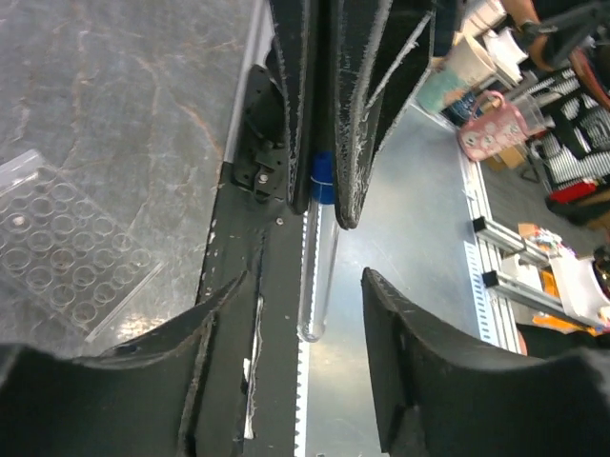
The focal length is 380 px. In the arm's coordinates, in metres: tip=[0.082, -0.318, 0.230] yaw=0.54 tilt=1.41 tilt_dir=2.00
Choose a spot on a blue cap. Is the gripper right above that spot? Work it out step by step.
Blue cap: pixel (322, 190)
Going straight down, the gripper lands at: (160, 358)
Gap right in the image ≈ -0.016 m (measured parallel to the ground, though from here the point appears right of the landing spot)
Gap up in the image ≈ 0.016 m
Image right, in the arm's axes = (cos(yaw), sin(yaw)) = (cos(0.54), sin(0.54)) = (0.858, 0.514)
Image up, in the arm's axes = (-sin(yaw), cos(yaw)) = (-0.514, 0.858)
Move = gap right · image right + gap up · image up = -0.016 · (0.858, 0.514) + 0.016 · (-0.514, 0.858) = (-0.022, 0.006) m
Target = tip + move = (0.082, -0.318) + (-0.022, 0.006) = (0.060, -0.312) m
Length of the move = √((-0.022)² + 0.006²) = 0.023 m
Lined up (within 0.02 m)? 0.023 ≥ 0.02, so no
